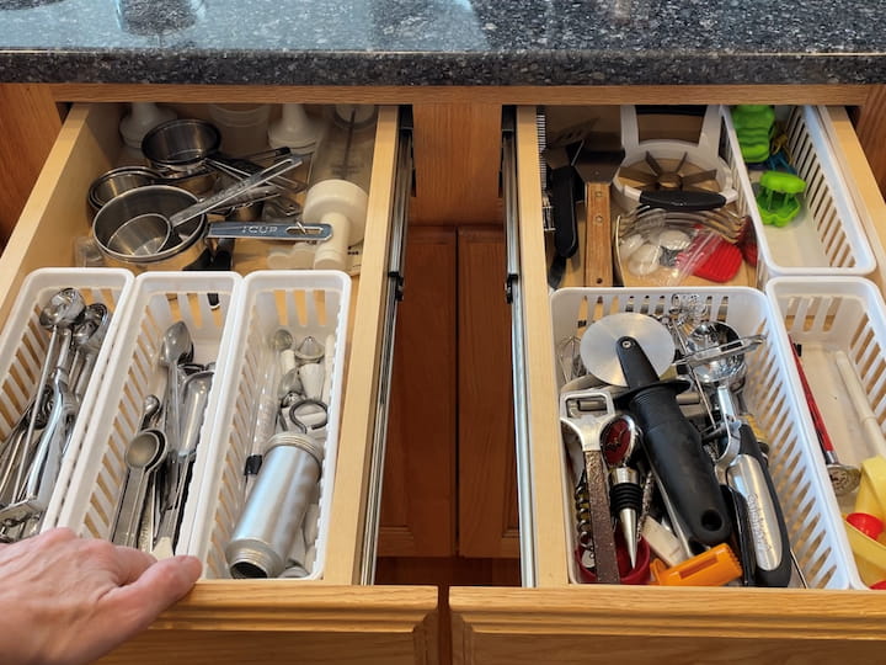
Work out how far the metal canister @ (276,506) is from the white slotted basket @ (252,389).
approximately 4.9 inches
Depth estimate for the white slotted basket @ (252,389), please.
approximately 36.8 inches
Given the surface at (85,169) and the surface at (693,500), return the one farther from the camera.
the surface at (85,169)
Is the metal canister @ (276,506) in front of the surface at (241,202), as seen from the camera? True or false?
true
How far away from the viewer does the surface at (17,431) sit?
approximately 35.4 inches
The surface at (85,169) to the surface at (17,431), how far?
approximately 9.6 inches
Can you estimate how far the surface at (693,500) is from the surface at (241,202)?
approximately 17.3 inches
